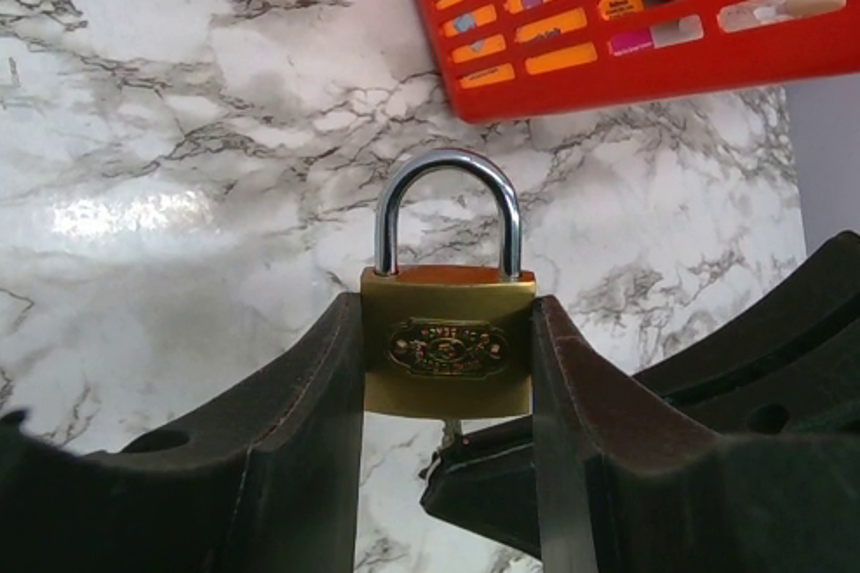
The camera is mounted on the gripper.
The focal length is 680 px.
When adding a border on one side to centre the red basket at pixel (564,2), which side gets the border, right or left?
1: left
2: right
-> 2
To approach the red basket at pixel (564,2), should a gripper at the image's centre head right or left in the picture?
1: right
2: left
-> 1
